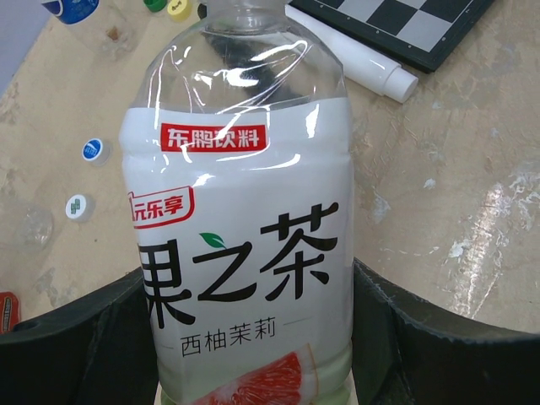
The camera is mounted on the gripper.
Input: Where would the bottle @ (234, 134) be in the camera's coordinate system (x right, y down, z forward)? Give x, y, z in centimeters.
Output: (-1.0, -1.8, 8.4)
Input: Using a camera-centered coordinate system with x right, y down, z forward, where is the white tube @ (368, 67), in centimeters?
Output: (8.6, -12.6, 30.1)
